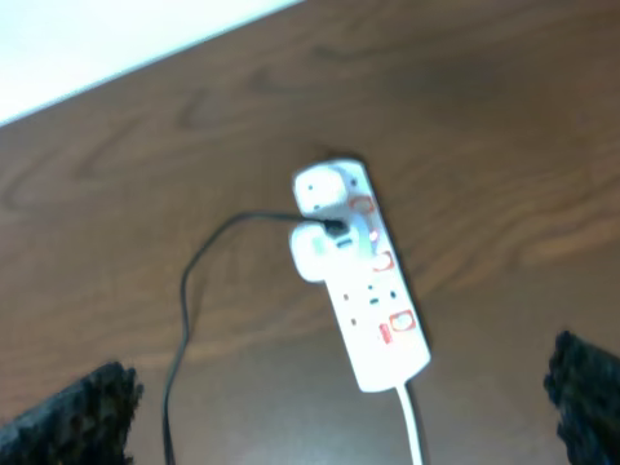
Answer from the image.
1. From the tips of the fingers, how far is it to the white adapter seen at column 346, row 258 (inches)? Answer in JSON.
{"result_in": 9.9}
